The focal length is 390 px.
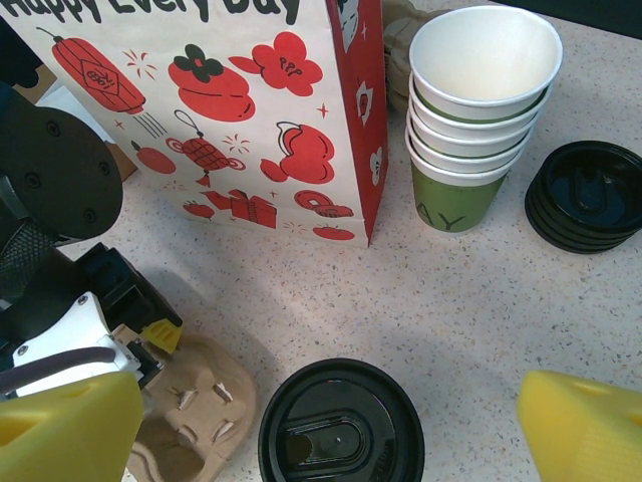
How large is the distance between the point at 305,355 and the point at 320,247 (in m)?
0.108

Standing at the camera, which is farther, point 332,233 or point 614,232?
point 332,233

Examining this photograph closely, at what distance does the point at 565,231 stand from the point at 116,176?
12.90 inches

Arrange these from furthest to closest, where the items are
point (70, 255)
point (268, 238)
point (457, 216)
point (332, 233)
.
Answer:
point (70, 255), point (268, 238), point (332, 233), point (457, 216)

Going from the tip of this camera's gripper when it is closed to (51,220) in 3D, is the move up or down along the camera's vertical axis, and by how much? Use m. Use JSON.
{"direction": "up", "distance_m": 0.045}

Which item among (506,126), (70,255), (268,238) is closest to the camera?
(506,126)

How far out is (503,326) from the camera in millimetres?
328

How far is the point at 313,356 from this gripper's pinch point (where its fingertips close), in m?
0.256

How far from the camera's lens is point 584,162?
33.8 cm

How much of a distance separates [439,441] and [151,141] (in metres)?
0.323

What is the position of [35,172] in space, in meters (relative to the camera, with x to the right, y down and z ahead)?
(-0.115, -0.029, 0.156)

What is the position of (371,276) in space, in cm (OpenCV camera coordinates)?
(4.6, 3.0, 36.9)

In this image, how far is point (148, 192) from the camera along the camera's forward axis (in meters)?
0.467

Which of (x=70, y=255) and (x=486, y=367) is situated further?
(x=70, y=255)

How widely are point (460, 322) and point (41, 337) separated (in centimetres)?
30.3

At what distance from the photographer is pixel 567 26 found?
0.491 meters

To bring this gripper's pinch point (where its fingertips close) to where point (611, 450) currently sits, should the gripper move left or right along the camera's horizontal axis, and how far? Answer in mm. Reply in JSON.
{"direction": "right", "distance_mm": 47}

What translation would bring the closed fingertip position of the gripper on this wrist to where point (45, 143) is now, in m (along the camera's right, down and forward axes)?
(-0.116, -0.077, 0.068)

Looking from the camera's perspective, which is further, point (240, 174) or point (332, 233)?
point (332, 233)

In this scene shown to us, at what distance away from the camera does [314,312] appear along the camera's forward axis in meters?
0.361

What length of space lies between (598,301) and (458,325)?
0.384 ft

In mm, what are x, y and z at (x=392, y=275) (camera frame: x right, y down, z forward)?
(65, 28, 366)

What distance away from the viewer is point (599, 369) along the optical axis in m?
0.301

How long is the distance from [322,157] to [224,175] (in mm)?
98

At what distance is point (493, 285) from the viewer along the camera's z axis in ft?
1.136

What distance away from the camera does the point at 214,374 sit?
32.6cm

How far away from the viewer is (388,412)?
0.665 feet
